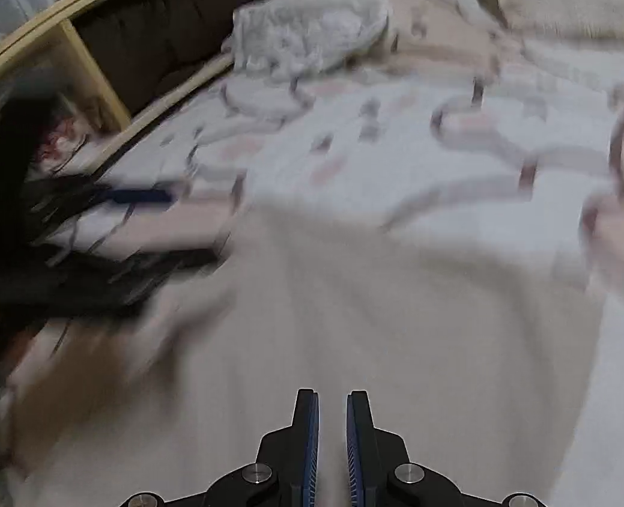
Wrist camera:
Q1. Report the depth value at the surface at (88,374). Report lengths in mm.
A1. I'd say 235mm.

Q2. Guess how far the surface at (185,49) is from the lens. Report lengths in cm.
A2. The camera is 63.6cm from the surface at (185,49).

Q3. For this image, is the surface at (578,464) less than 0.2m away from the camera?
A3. Yes.

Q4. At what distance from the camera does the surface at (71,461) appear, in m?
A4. That's 0.184m.

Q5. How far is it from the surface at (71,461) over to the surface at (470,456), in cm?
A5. Close to 24.8cm.

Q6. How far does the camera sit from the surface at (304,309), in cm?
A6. Somewhere near 22.4cm.

